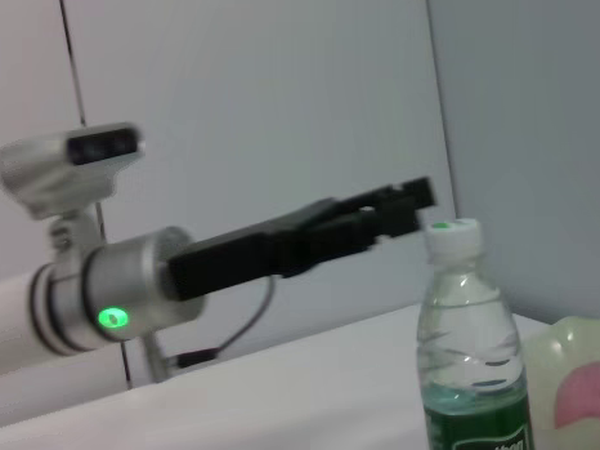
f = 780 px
Would you mind estimating how wide the bottle cap is?
[A] 30 millimetres
[B] 58 millimetres

A

distance from camera to the bottle cap?
[A] 418 millimetres
[B] 638 millimetres
[C] 972 millimetres
[D] 1481 millimetres

A

